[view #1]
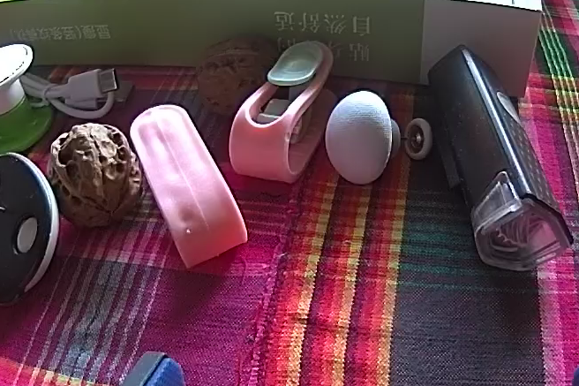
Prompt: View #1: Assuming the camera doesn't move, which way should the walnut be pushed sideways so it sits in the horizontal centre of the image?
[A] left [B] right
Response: B

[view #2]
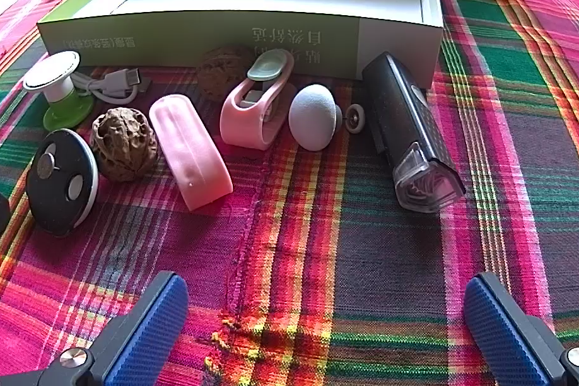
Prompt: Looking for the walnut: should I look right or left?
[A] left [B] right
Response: A

